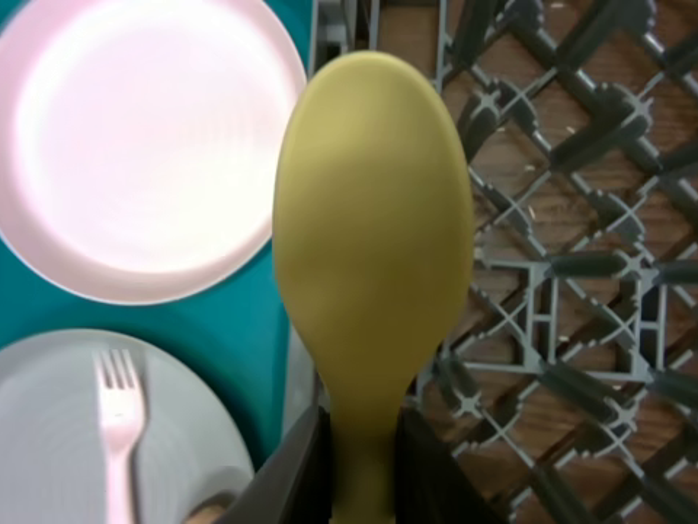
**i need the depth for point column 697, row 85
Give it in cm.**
23.0 cm

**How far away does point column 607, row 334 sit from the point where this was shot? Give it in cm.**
22.9 cm

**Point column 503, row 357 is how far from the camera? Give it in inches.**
9.3 in

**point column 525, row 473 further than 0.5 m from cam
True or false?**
False

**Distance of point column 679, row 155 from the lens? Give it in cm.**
22.3 cm

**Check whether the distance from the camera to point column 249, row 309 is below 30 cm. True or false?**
True

